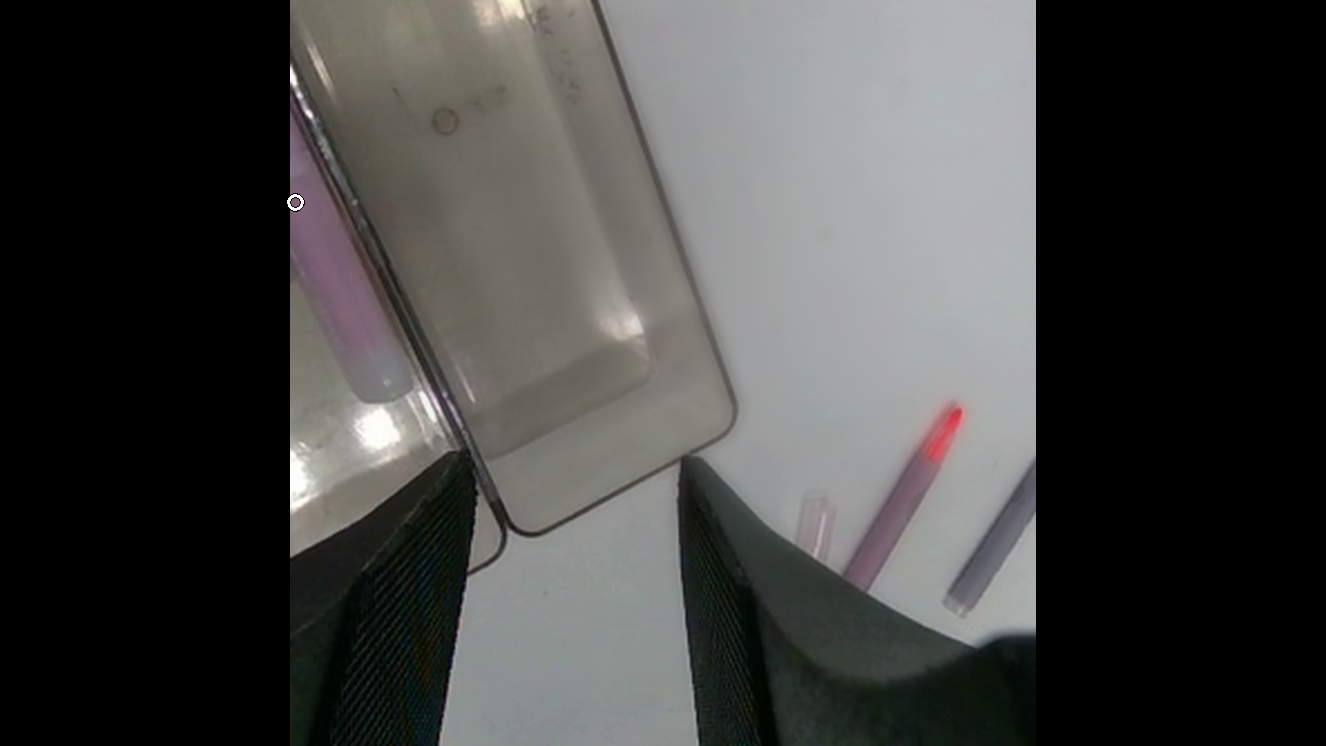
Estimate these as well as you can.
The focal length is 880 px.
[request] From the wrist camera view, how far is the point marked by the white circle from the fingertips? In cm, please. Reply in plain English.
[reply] Straight-line range from the fingertips to the point marked by the white circle: 14.1cm.
